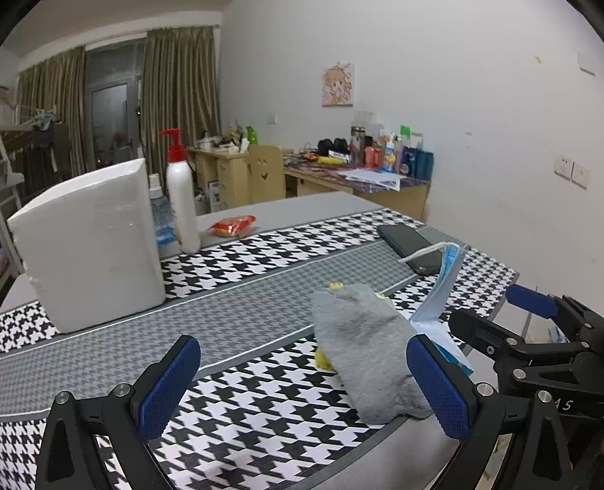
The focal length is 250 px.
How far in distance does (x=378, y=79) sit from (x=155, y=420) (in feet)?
5.151

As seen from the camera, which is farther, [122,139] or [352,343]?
[122,139]

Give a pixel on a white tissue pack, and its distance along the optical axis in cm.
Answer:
(94, 245), 18.9 cm

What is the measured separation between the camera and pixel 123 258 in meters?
0.214

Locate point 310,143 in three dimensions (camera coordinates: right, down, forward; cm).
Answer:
(6.3, -78.2, 181.0)

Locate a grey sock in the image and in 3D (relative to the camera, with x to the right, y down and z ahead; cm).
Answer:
(368, 350), at (5.0, 7.9, 17.2)

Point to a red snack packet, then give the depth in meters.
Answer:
(234, 226), 0.424 meters

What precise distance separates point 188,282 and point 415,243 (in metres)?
0.364

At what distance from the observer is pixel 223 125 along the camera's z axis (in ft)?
10.649

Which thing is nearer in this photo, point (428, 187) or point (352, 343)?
point (352, 343)

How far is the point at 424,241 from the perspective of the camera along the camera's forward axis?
1.345 ft

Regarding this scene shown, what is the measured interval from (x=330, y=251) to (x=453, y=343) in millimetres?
236

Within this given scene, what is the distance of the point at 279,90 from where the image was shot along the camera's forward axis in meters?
1.958

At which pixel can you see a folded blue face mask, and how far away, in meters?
[443,302], 0.230 meters

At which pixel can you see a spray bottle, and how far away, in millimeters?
(161, 217), 392 millimeters

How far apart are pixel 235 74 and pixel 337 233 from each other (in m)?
3.196

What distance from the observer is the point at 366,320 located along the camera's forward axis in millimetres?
181

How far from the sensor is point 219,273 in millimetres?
329

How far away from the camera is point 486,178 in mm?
858

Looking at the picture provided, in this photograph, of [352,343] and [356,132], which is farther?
[356,132]

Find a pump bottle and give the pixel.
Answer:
(181, 197)

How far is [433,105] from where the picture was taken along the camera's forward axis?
0.961 m

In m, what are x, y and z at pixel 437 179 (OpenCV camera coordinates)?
(0.662, -0.335, 1.071)
